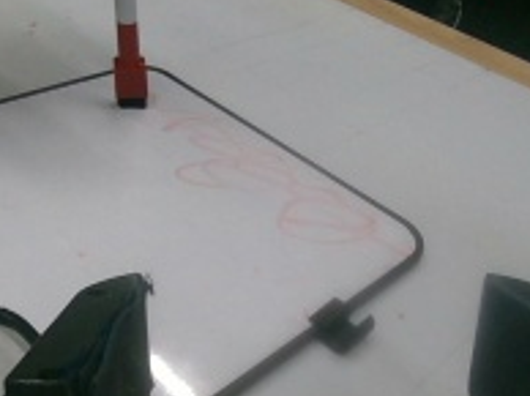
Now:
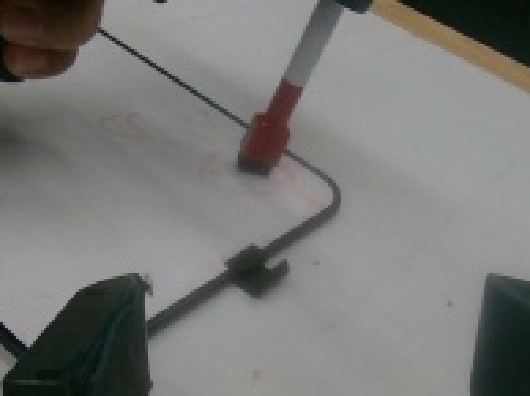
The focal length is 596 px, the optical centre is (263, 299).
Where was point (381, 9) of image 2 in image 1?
[446, 42]
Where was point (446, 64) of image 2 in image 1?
[523, 98]
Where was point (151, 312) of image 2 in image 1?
[235, 372]
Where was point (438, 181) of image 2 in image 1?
[523, 224]
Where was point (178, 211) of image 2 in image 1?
[258, 263]
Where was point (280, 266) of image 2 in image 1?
[365, 321]
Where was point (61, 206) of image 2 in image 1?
[142, 259]
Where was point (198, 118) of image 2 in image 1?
[273, 164]
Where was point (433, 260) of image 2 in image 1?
hidden
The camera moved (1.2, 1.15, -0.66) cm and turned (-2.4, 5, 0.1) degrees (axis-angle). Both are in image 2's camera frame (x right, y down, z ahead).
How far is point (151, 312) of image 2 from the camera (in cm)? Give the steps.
Same point in image 1: (235, 372)
Lens distortion: small
Without the rotation = (235, 372) rotated by (2.4, -5, -0.1) degrees = (183, 347)
Shift in y = 347 - 312 = 35 px
Pixels from centre = 347 - 299 = 48 px
Depth = (focal length * move down - pixels from centre * move ahead) / shift = (596 * 1.15 - 48 * (-0.66)) / 35 = (685.4 - (-31.68)) / 35 = 717.08 / 35 = 20.5 cm
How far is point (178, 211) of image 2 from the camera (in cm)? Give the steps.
Same point in image 1: (258, 263)
Lens distortion: small
Without the rotation = (258, 263) rotated by (2.4, -5, -0.1) degrees = (206, 238)
Shift in x = 206 - 178 = 28 px
Pixels from centre = 206 - 263 = -57 px
Depth = (focal length * move right - pixels from centre * move ahead) / shift = (596 * 1.2 - (-57) * (-0.66)) / 28 = (715.2 - 37.62) / 28 = 677.58 / 28 = 24.2 cm
